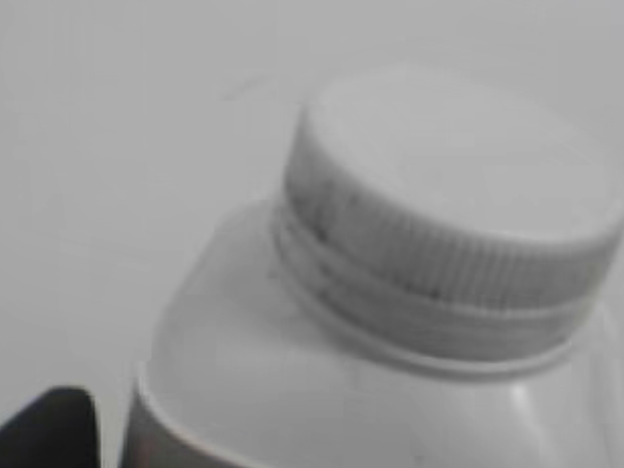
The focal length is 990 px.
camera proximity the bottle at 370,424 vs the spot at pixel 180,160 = The bottle at 370,424
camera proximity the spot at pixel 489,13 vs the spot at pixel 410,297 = The spot at pixel 410,297
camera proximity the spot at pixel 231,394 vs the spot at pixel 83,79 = The spot at pixel 231,394
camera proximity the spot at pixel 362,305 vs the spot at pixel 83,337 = The spot at pixel 362,305
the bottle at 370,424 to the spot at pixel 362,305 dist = 0.012 m
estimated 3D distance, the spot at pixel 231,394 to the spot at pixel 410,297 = 0.021 m
